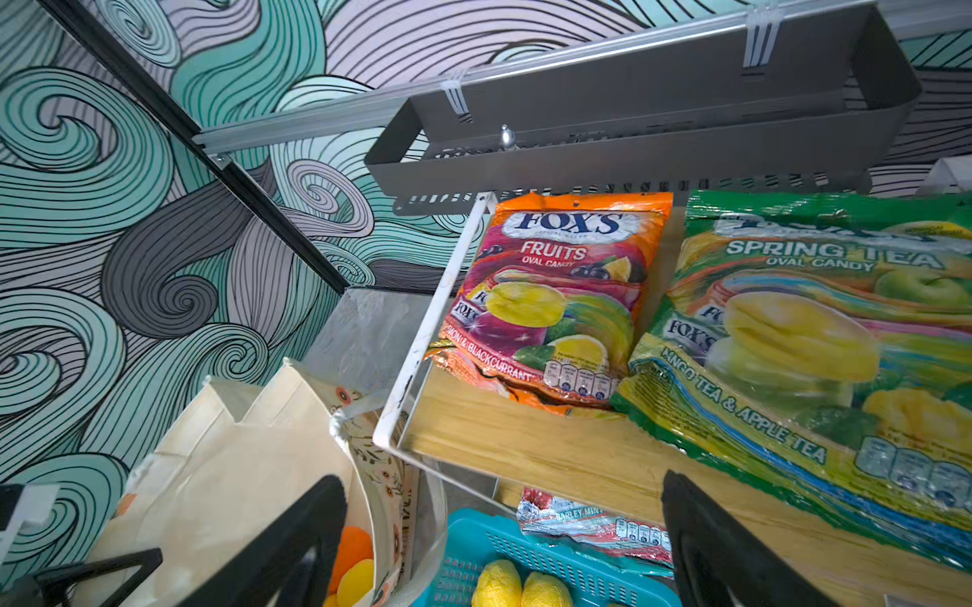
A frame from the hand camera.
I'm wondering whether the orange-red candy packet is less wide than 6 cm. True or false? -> false
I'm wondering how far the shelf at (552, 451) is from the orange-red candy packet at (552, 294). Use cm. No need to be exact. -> 8 cm
